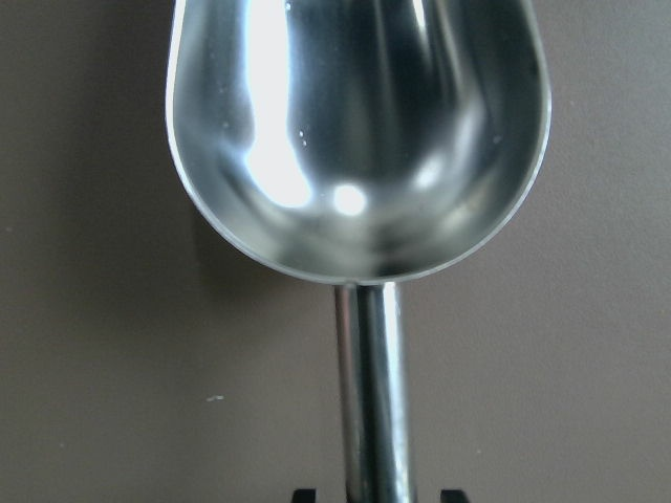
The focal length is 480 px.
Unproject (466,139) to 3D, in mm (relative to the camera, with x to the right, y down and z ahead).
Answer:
(36, -30, 134)

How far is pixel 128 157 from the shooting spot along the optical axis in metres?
0.163

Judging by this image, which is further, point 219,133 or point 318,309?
point 318,309

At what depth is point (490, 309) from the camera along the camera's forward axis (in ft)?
0.559

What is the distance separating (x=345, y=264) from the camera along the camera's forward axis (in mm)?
120

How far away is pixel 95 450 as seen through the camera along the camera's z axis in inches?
6.87

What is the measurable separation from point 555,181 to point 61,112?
16.8cm

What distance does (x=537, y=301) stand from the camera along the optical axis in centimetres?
17.0

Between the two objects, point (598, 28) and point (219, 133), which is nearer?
point (219, 133)

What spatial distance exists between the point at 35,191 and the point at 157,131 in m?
0.047

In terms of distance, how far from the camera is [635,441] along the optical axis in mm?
176

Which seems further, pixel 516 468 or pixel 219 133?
pixel 516 468

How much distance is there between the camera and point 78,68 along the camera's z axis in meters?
0.160

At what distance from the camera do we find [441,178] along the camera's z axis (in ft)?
0.438

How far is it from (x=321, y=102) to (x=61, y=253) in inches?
4.08

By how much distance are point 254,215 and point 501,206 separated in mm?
63

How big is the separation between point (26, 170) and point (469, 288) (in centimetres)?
15.6

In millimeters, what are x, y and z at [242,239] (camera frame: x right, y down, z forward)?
(-23, -3, 118)

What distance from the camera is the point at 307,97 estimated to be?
0.139 metres

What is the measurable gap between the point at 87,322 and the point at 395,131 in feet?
0.405

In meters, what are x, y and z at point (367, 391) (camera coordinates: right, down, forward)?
(0.007, 0.032, 0.109)
